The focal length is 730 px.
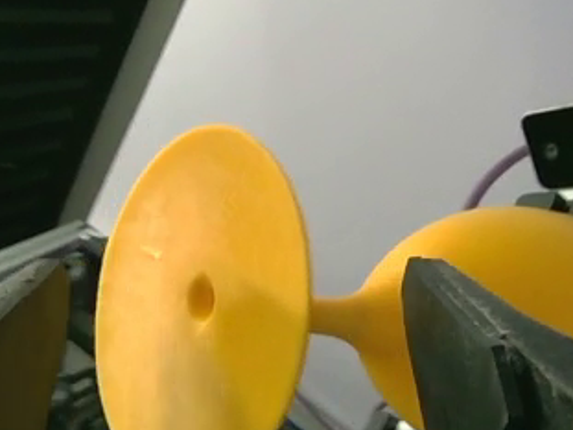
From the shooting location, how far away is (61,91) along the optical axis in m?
3.104

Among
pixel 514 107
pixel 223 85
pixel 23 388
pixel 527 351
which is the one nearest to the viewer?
pixel 527 351

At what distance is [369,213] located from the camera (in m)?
0.894

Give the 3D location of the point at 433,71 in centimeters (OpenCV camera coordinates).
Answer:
(16.6, -16.2, 81.6)

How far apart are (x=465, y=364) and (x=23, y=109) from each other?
10.229 feet

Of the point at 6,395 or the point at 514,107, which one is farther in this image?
the point at 514,107

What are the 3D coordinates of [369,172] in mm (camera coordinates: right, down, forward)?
(100, -52, 881)

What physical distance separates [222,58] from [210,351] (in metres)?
0.806

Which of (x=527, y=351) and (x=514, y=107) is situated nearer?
(x=527, y=351)

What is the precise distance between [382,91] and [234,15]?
0.707 feet

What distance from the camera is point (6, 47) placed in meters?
2.679

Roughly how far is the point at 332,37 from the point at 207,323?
73.8 cm

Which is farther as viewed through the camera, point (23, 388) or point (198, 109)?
point (198, 109)

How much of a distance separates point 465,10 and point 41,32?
236.9 cm

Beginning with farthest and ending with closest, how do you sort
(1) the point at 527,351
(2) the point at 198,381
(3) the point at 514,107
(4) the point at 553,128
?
1. (3) the point at 514,107
2. (4) the point at 553,128
3. (2) the point at 198,381
4. (1) the point at 527,351

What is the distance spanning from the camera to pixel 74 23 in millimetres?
2937

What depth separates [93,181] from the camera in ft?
11.329

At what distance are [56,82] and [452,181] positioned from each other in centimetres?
252.1

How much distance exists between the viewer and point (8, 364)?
0.112 m

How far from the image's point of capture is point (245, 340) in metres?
0.156

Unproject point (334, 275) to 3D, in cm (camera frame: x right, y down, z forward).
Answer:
(6.1, 7.7, 93.6)

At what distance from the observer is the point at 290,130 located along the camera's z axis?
2.996 feet

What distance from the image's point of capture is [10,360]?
0.113 metres
